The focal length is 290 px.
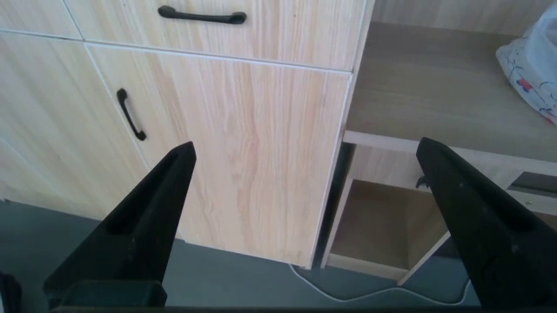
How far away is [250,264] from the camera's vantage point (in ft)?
3.468

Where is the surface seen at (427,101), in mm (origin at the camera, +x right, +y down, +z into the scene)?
(288, -130, 551)

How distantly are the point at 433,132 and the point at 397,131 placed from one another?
0.209 feet

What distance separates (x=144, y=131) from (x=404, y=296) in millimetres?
971

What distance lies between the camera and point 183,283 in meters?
1.018

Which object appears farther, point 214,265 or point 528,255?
point 214,265

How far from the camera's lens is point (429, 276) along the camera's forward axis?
1.032 metres

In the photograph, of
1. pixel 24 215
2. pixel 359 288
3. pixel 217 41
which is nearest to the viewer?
pixel 217 41

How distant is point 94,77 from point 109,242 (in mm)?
574

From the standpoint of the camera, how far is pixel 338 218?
0.768m

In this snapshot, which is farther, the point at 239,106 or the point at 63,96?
the point at 63,96

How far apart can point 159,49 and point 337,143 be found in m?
0.341

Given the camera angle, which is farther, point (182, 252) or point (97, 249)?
point (182, 252)

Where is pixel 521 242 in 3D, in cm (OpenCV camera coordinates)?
(6.4, 1.9, 7.5)

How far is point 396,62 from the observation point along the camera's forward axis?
0.638 m

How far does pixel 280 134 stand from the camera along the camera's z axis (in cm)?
53.4

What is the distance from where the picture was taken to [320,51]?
401mm

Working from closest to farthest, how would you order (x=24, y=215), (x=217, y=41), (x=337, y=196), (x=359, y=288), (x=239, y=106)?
(x=217, y=41) → (x=239, y=106) → (x=337, y=196) → (x=359, y=288) → (x=24, y=215)

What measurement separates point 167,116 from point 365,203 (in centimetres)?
77.5

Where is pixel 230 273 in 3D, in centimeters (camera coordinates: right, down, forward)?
(-17.8, 38.2, 104.0)

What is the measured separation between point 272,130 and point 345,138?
0.134 meters

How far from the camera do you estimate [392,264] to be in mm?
931

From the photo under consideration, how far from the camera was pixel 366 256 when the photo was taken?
94.8cm
